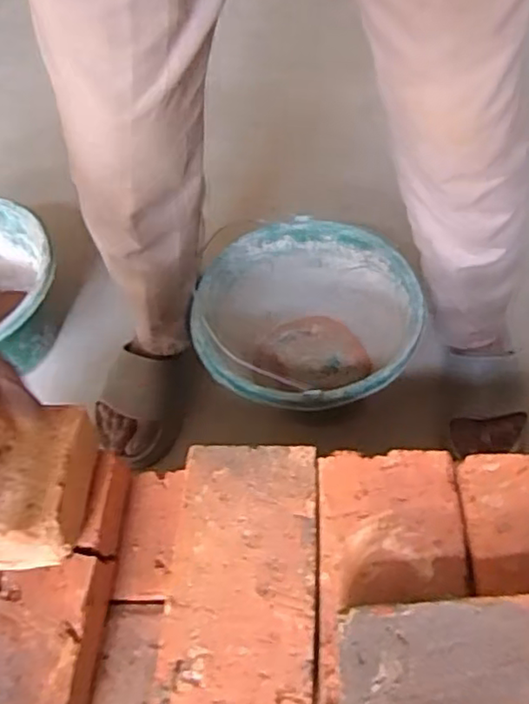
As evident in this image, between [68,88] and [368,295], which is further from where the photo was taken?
[368,295]

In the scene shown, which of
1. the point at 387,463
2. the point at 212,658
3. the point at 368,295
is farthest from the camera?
the point at 368,295

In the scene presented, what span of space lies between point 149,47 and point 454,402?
22.50 inches

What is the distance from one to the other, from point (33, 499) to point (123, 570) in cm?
11.0

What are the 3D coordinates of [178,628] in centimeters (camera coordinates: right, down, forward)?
(-5.4, 17.7, 42.2)

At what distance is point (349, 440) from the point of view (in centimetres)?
82.7

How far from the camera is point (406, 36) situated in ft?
1.443

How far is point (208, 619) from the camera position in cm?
42.2

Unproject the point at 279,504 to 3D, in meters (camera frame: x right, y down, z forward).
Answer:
(0.011, 0.107, 0.452)

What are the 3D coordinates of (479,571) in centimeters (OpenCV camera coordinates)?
(14.2, 14.3, 41.3)

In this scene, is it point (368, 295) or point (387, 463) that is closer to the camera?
point (387, 463)

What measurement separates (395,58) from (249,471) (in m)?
0.338

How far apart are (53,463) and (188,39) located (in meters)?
0.323

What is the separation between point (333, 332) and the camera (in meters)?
0.907

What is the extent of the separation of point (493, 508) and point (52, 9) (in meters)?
0.460

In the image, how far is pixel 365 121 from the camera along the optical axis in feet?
3.791

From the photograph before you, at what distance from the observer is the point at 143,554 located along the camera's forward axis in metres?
0.496

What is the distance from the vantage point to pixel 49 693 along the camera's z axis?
0.412 metres

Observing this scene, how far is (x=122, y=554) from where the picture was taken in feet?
1.634

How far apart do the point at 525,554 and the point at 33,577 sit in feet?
1.088

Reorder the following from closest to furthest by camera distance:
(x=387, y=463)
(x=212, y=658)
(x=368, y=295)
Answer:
(x=212, y=658), (x=387, y=463), (x=368, y=295)

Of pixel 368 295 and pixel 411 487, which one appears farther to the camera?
pixel 368 295

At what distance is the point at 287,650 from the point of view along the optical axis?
409 millimetres
